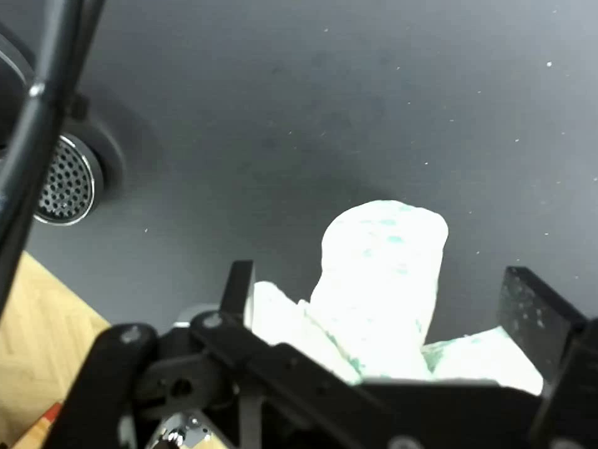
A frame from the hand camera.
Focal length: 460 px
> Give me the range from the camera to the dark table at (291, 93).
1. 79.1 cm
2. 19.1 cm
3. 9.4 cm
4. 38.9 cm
4
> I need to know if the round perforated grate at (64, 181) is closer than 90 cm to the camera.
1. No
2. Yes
2
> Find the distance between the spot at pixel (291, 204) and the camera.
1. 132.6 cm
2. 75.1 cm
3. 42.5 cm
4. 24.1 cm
3
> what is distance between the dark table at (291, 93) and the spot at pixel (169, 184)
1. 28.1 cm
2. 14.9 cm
2
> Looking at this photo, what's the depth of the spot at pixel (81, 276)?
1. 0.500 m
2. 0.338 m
1
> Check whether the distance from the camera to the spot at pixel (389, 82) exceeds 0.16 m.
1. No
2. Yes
2
